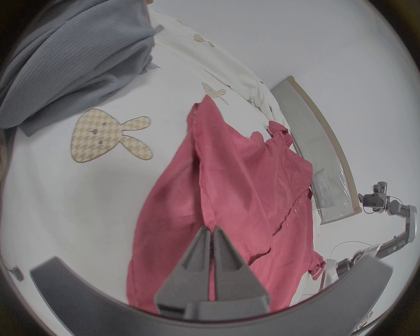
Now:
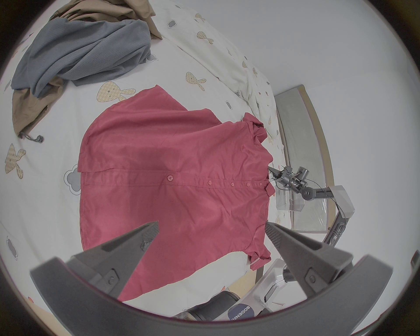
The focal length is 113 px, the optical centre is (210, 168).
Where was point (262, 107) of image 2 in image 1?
[274, 109]
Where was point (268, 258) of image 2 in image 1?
[324, 263]
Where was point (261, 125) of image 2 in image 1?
[286, 131]
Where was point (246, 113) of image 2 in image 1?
[270, 122]
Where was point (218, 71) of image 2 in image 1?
[227, 79]
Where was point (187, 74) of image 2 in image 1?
[203, 85]
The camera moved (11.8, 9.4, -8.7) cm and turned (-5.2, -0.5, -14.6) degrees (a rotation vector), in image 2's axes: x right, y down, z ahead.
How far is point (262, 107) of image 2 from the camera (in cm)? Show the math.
Match in image 1: (274, 109)
Lens distortion: too large to triangulate
Depth ≈ 57.3 cm
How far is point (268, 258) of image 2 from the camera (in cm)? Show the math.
Match in image 1: (324, 263)
Lens distortion: too large to triangulate
Depth ≈ 34.9 cm
